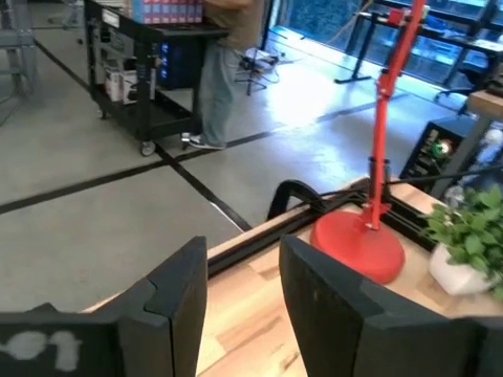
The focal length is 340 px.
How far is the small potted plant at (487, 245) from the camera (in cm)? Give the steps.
Actual size ≈ 13.4 cm
Endpoints: (487, 192), (487, 289)
Size in the image = 289 − 192 = 97 px
Depth = focal length × actual size ÷ size in the image = 340 × 13.4 ÷ 97 = 47.0 cm
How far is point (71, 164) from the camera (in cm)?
215.8
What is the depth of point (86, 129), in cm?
255.8
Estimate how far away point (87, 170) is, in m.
2.128
